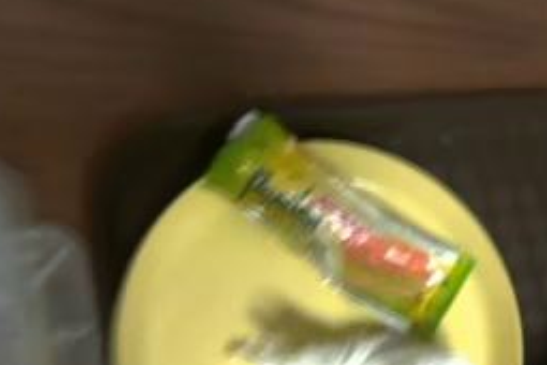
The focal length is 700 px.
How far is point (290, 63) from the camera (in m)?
0.374
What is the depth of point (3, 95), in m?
0.325
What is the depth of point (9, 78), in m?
0.329
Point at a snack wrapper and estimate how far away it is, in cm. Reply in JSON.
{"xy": [342, 226], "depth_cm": 33.2}
